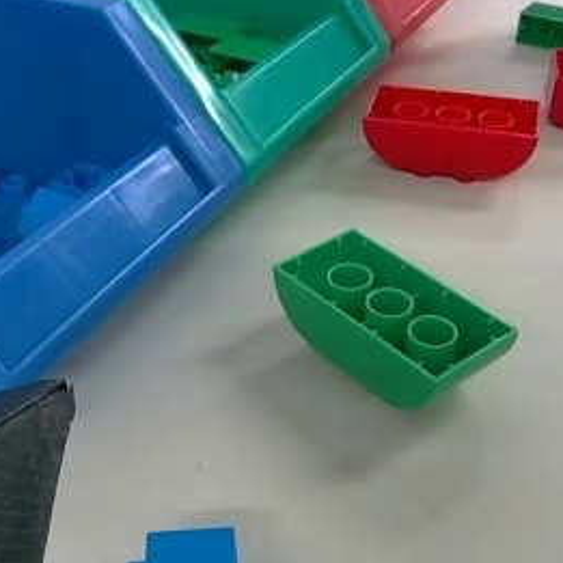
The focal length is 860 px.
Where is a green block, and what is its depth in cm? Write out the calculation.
Location: (406, 335)
Edges: (352, 373), (417, 269)
Size in pixels = √((417 − 352)² + (373 − 269)²) = 123 px
True size ≈ 3.3 cm
Depth = focal length × true size / size in pixels = 860 × 3.3 / 123 = 23.1 cm
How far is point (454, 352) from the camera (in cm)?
21.5
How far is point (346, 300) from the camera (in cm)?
23.2
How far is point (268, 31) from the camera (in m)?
0.37
